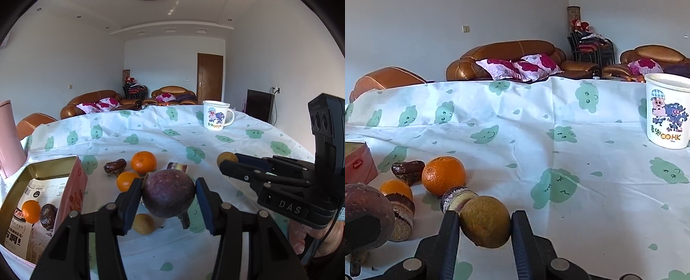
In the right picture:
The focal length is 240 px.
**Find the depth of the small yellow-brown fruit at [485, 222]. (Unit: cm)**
10.9 cm

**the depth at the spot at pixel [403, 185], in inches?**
8.5 in

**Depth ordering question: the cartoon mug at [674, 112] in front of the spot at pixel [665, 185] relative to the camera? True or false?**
false

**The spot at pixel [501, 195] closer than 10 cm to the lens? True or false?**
false

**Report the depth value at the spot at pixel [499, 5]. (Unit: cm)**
317.3 cm

